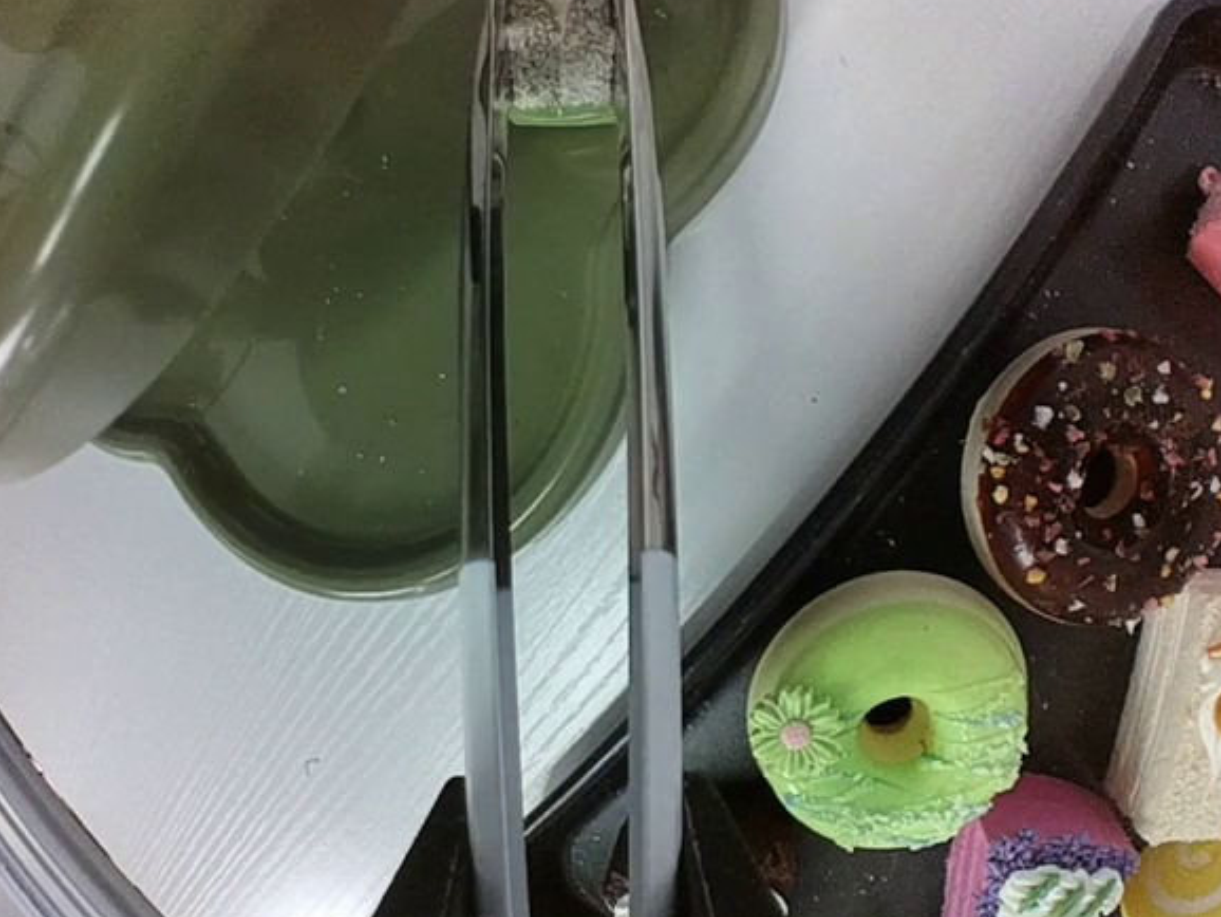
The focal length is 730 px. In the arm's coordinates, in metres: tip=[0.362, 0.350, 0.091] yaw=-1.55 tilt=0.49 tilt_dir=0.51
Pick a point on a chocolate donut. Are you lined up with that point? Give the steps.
Chocolate donut: pixel (1097, 478)
Where the gripper would land: (668, 632)
Error right in the image: about 0.106 m
Error up in the image: about 0.040 m
Image right, in the arm's axes = (cos(yaw), sin(yaw)) = (cos(-1.55), sin(-1.55)) = (0.021, -1.000)
Image up, in the arm's axes = (-sin(yaw), cos(yaw)) = (1.000, 0.021)
Move = error right * image right + error up * image up = 0.106 * (0.021, -1.000) + 0.040 * (1.000, 0.021) = (0.042, -0.105) m
New position = tip + move = (0.362, 0.350) + (0.042, -0.105) = (0.404, 0.245) m
Length of the move = sqrt(0.042^2 + (-0.105)^2) = 0.113 m
Lined up (within 0.02 m)? 0.113 >= 0.02, so no
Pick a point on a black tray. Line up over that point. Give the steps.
Black tray: pixel (917, 482)
Where the gripper would land: (668, 632)
Error right in the image: about 0.063 m
Error up in the image: about 0.039 m
Image right, in the arm's axes = (cos(yaw), sin(yaw)) = (cos(-1.55), sin(-1.55)) = (0.021, -1.000)
Image up, in the arm's axes = (-sin(yaw), cos(yaw)) = (1.000, 0.021)
Move = error right * image right + error up * image up = 0.063 * (0.021, -1.000) + 0.039 * (1.000, 0.021) = (0.040, -0.062) m
New position = tip + move = (0.362, 0.350) + (0.040, -0.062) = (0.402, 0.288) m
Length of the move = sqrt(0.040^2 + (-0.062)^2) = 0.074 m
Lined up already (within 0.02 m)? 0.074 >= 0.02, so no
